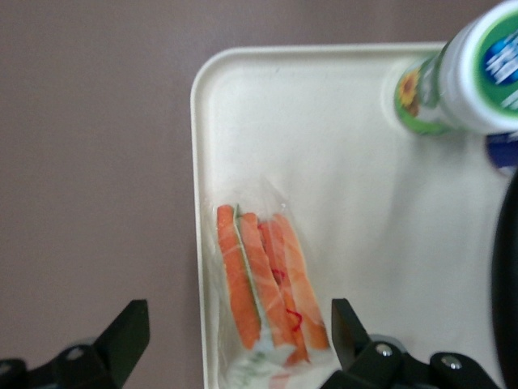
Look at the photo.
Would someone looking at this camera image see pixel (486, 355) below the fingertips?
yes
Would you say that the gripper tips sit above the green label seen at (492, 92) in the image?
no
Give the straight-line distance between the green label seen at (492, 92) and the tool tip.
14.6 centimeters
